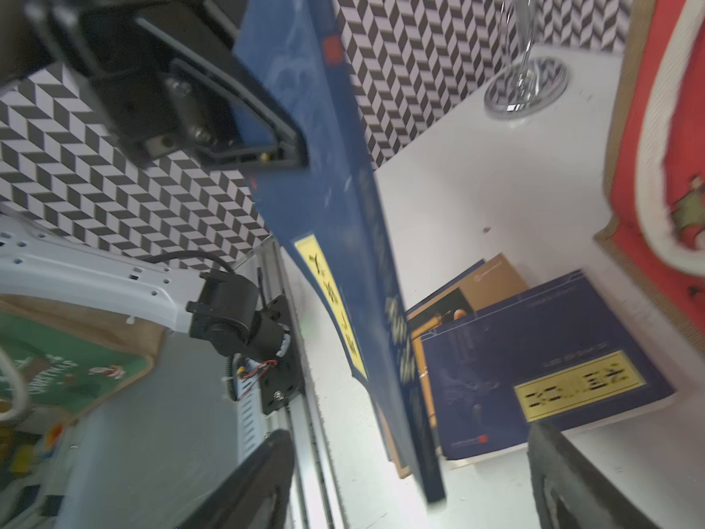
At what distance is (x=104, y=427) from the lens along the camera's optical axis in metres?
0.62

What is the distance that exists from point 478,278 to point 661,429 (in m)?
0.19

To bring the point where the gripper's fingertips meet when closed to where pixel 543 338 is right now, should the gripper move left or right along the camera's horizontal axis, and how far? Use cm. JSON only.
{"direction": "right", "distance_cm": 16.5}

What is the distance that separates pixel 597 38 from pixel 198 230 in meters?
0.83

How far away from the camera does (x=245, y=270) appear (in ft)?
2.23

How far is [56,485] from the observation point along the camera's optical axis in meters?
0.59

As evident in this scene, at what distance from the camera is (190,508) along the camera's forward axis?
0.41m

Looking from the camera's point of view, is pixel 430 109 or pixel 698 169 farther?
pixel 430 109

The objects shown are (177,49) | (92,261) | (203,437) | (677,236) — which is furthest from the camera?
(203,437)

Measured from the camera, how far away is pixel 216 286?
39.4 cm

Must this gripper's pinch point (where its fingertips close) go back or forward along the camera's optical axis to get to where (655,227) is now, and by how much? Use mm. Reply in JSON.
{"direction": "forward", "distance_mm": 95}

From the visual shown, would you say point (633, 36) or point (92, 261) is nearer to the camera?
point (633, 36)

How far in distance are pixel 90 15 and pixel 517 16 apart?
74.5cm

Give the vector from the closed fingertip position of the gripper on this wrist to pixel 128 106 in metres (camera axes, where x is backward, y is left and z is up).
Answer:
(-0.059, 0.114, 0.121)

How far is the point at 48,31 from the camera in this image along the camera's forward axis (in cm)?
14.0

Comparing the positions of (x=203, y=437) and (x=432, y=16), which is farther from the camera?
(x=432, y=16)

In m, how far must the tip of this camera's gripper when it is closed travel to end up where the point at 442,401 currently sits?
0.20

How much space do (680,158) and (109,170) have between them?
2.403ft

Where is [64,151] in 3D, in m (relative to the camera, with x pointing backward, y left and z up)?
(-0.520, 0.442, 0.163)

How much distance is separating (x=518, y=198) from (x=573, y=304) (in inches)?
8.03

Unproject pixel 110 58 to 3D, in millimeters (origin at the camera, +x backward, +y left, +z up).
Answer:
(-143, 103, 82)

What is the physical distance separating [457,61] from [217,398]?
0.75 m

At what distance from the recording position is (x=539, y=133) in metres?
0.46

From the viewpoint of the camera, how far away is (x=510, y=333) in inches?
10.64

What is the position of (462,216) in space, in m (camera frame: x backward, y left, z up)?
(-0.448, -0.174, 0.069)

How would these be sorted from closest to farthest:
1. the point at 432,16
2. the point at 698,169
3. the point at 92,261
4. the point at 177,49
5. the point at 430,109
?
the point at 177,49 → the point at 698,169 → the point at 92,261 → the point at 432,16 → the point at 430,109

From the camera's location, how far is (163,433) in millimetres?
521
